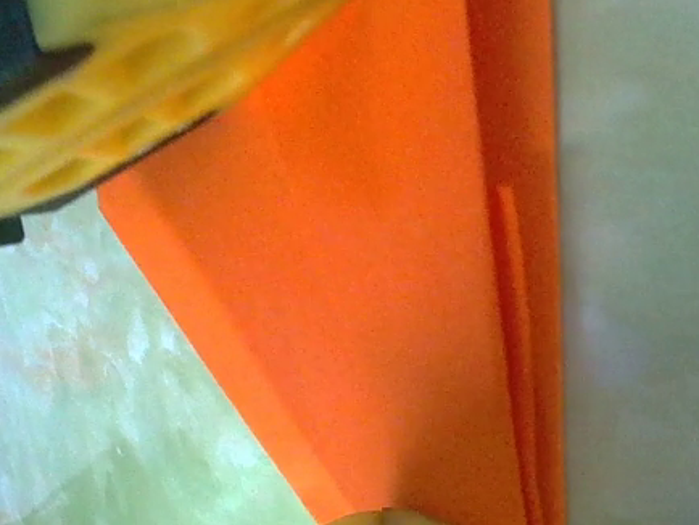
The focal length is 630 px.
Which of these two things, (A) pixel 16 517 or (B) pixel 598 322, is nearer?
(B) pixel 598 322

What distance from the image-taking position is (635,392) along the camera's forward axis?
0.063 m

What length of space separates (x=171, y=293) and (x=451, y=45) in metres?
0.079

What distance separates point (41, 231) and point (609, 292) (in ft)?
0.516

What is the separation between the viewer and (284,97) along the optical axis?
9.0cm

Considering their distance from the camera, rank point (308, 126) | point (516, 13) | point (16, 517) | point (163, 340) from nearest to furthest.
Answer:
1. point (516, 13)
2. point (308, 126)
3. point (163, 340)
4. point (16, 517)

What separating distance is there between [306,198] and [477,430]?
4.0 centimetres

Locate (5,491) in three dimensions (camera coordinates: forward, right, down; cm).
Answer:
(26.5, -14.6, 9.8)

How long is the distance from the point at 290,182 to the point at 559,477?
5.4 centimetres

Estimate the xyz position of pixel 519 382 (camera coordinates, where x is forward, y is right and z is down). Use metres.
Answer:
(0.071, 0.020, 0.014)

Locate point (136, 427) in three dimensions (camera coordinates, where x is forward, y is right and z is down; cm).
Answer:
(15.5, -5.3, 4.1)

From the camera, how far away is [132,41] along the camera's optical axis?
5.8cm

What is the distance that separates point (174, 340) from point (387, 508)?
0.063 metres

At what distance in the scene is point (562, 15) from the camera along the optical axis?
62mm

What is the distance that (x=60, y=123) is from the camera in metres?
0.066

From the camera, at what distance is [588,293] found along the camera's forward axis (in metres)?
0.065

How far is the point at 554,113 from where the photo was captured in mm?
65

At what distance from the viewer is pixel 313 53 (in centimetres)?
8.3

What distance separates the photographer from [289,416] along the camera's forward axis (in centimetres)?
10.4

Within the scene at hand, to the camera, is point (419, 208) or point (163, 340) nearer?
point (419, 208)

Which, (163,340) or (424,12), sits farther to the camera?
(163,340)

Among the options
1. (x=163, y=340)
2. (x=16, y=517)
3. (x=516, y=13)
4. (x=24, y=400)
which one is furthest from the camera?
(x=16, y=517)

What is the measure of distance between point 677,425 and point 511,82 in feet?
0.128
